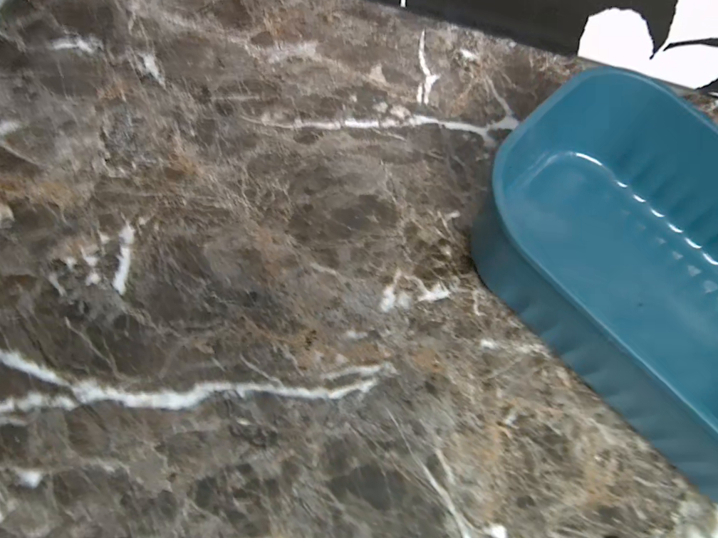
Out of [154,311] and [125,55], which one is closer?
[154,311]

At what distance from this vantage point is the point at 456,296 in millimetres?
288

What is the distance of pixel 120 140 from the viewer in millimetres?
297

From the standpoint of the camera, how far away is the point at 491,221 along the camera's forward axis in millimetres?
251

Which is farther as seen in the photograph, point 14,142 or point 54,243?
point 14,142

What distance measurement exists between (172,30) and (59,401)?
0.242 metres

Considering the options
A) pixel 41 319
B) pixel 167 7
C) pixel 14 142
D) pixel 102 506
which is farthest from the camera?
pixel 167 7

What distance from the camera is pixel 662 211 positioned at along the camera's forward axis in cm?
32.9

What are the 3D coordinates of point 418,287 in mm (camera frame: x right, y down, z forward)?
(36, 11, 286)

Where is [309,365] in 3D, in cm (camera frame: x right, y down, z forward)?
(-2.6, 4.9, 25.5)

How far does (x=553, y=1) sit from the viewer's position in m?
0.403

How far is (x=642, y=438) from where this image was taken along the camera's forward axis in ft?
0.877

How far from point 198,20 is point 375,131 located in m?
0.147

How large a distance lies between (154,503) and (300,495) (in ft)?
0.216

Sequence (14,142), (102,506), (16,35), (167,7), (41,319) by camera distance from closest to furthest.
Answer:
(102,506), (41,319), (14,142), (16,35), (167,7)

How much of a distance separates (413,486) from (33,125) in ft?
0.952

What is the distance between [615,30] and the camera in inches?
16.27

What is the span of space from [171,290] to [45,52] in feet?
0.589

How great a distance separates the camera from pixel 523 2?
0.406 metres

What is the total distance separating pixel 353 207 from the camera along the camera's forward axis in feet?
0.996

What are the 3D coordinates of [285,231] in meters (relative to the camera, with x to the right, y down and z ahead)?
(-0.043, -0.020, 0.288)

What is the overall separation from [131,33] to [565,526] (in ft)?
1.275
